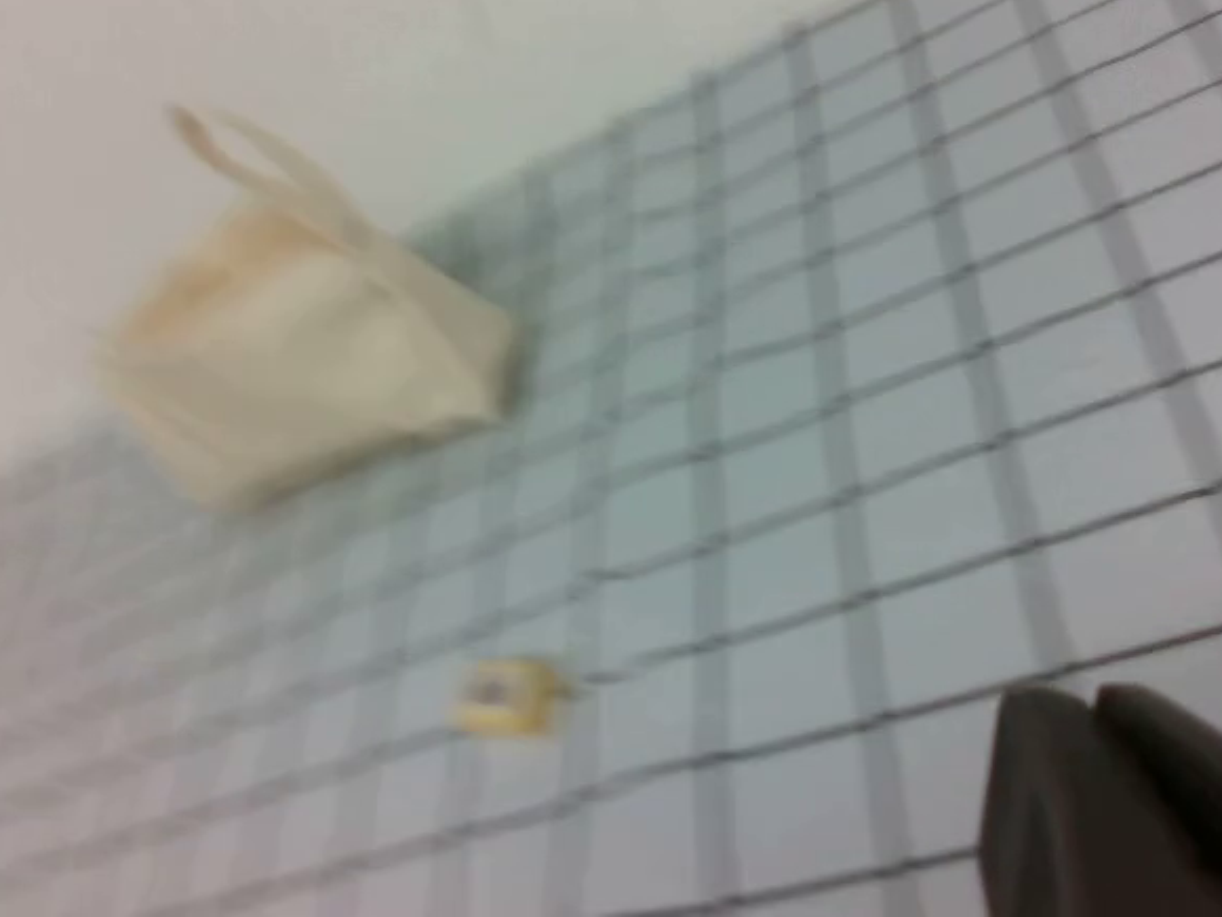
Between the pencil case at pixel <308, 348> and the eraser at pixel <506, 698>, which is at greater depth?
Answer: The pencil case is the more distant one.
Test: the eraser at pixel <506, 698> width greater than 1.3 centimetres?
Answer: yes
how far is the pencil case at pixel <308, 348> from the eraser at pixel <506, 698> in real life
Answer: Close to 19.8 centimetres.
